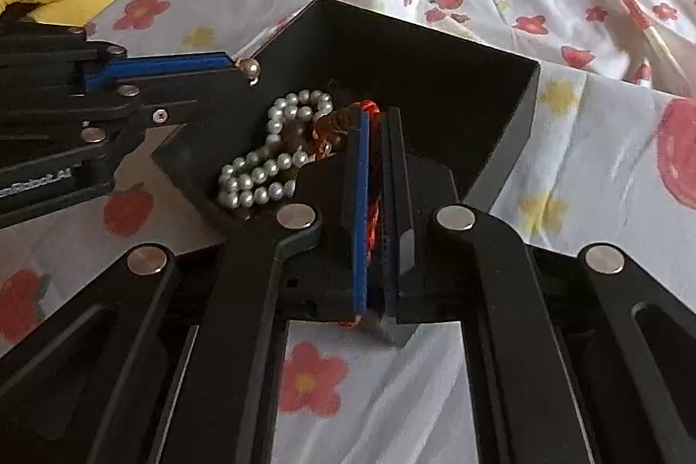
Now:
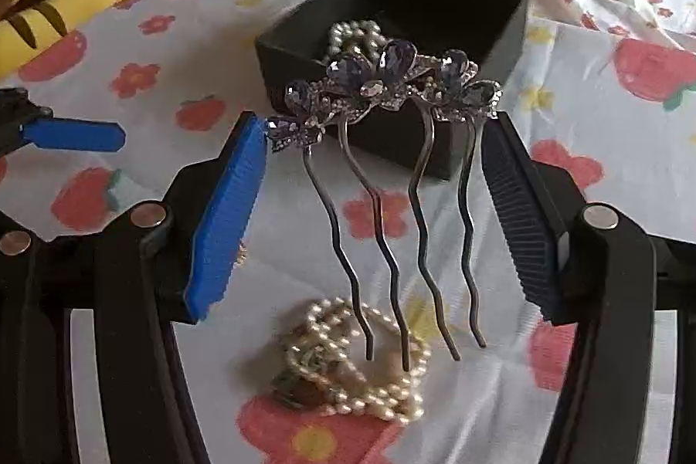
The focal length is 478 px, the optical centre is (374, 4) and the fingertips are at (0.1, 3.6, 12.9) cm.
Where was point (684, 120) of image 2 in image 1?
out of view
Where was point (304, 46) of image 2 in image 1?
[235, 137]
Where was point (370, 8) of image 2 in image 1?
[327, 66]
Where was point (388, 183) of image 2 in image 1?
[325, 344]
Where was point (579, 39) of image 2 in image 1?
[612, 101]
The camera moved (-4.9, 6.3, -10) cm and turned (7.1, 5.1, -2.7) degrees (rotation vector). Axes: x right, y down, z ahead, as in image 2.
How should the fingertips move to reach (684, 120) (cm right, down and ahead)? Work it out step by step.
Same point in image 1: out of view, so can't triangulate
Estimated depth ≈ 25.3 cm
Right of the camera ≈ 19.9 cm
Down from the camera ≈ 7.4 cm
Offset = (right, down, depth) - fingertips = (19.9, 7.4, 25.3) - (0.1, 3.6, 12.9) = (19.8, 3.8, 12.4) cm
Is that point where the fingertips would close? no
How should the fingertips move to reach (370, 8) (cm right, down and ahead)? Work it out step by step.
Same point in image 1: (327, 66)
Lens distortion: small
With the camera's turn undone = (327, 66) rotated by (-7.1, -5.1, 2.7) degrees = (277, 125)
Shift in y = 125 - 8 = 117 px
Pixels from centre = 125 - 4 = 121 px
Depth = (focal length × move down - pixels from centre × move ahead) / shift = (478 × 6.3 - 121 × (-10)) / 117 = (3011.4 - (-1210)) / 117 = 4221.4 / 117 = 36.1 cm
Right of the camera = (x - centre x) × depth / focal length = (370 - 374) × 36.1 / 478 = -0.3 cm
Down from the camera = (y - centre y) × depth / focal length = (8 - 4) × 36.1 / 478 = 0.3 cm
Offset = (right, down, depth) - fingertips = (-0.3, 0.3, 36.1) - (0.1, 3.6, 12.9) = (-0.4, -3.3, 23.2) cm
Is that point where the fingertips would close? no
